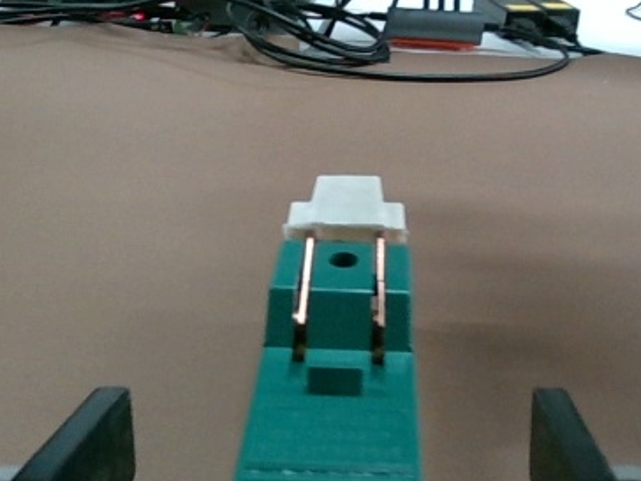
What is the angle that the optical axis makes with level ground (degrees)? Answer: 30 degrees.
